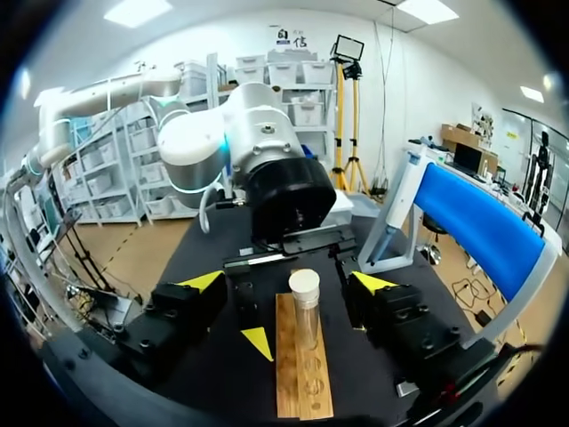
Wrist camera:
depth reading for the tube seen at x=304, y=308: 0.13 meters.
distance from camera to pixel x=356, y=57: 1.21 meters.
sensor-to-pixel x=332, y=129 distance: 1.69 meters.
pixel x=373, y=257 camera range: 0.30 meters.
